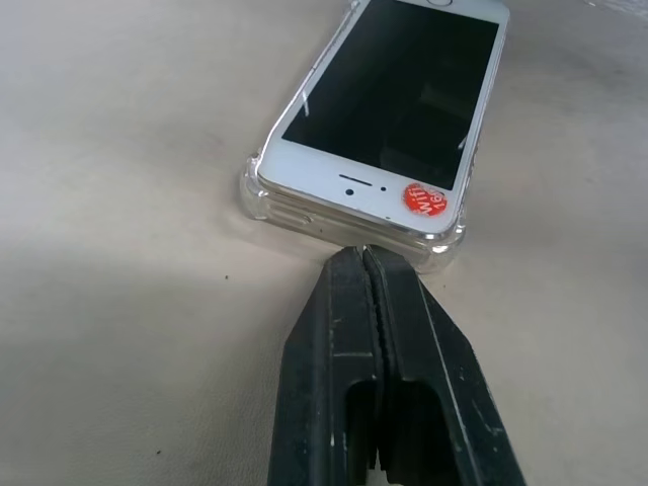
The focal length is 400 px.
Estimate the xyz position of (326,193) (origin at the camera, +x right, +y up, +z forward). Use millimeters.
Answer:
(1, 13, 101)

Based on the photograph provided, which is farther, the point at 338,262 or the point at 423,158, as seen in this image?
the point at 423,158

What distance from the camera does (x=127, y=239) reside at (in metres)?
0.104

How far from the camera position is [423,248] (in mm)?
104

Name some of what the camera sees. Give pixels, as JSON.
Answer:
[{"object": "clear plastic phone case", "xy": [448, 247]}]

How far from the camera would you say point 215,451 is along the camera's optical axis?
0.079 metres

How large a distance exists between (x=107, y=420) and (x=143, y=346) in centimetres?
1.6

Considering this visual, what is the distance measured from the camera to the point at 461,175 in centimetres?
11.2

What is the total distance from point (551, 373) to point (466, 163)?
0.059 m

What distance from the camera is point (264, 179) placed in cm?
10.2

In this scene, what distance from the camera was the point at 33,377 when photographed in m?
0.084

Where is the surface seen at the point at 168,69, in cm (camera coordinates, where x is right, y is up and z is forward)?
(-5.4, 6.1, 13.7)

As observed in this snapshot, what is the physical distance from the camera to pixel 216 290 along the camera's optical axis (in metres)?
0.099

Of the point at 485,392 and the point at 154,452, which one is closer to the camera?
the point at 485,392

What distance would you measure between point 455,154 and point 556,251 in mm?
40

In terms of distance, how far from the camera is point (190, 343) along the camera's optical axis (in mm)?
91

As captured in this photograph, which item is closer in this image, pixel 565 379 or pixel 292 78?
pixel 565 379
